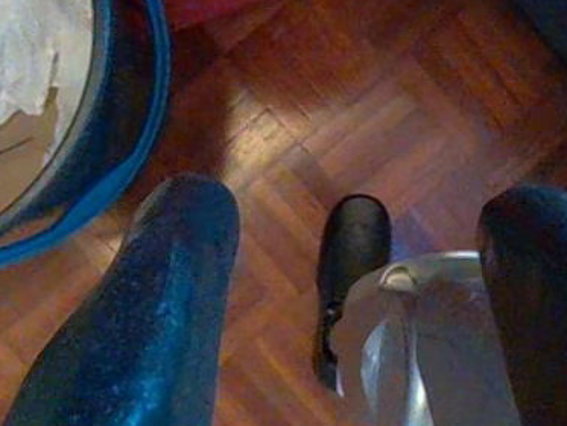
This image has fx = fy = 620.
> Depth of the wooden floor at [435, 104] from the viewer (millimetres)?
614
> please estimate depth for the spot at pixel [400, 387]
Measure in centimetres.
30.4
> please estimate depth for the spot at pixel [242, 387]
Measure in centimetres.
63.3
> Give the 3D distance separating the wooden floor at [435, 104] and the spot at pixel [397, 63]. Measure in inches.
2.3
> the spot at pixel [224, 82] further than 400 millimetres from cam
Yep.
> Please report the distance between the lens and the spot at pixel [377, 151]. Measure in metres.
0.619
